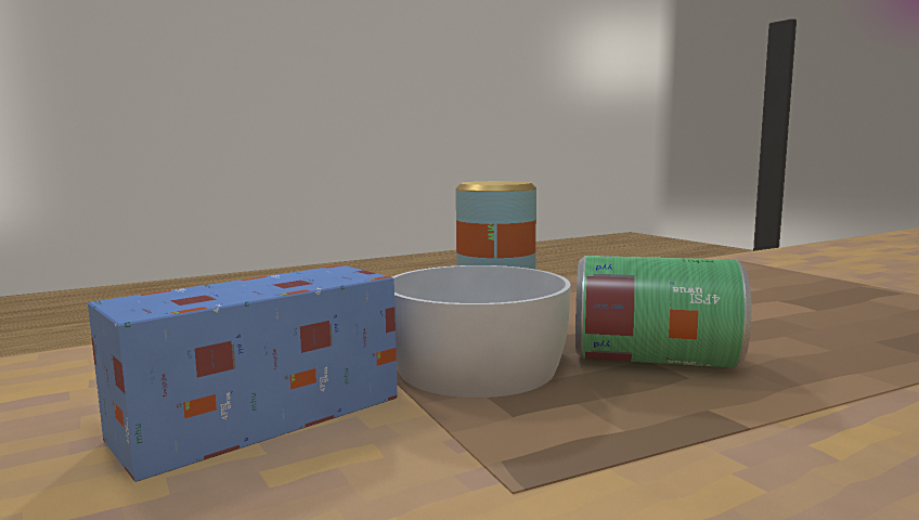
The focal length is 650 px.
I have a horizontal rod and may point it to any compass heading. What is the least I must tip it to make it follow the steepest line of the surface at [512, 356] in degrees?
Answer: 82 deg
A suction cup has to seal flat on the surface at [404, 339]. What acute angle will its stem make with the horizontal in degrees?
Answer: 6 deg
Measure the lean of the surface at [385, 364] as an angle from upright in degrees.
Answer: 0 deg
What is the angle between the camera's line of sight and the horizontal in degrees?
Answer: 10 deg
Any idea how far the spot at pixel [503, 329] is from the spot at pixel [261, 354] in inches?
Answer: 5.4 inches
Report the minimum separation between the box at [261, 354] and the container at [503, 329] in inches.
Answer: 0.3 inches
